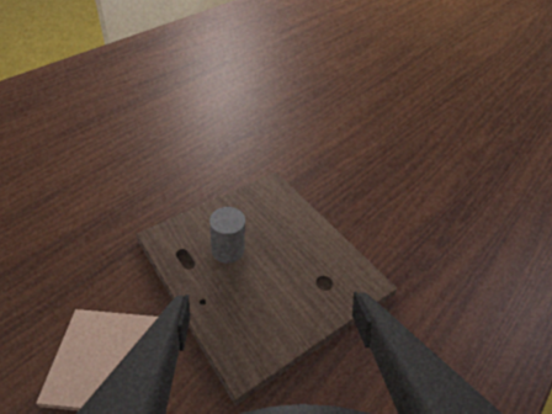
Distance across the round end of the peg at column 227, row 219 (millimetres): 22 mm
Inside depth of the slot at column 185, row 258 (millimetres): 6 mm
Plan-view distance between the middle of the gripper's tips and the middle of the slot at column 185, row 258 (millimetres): 86 mm
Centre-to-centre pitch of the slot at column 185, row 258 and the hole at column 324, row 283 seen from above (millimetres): 90 mm
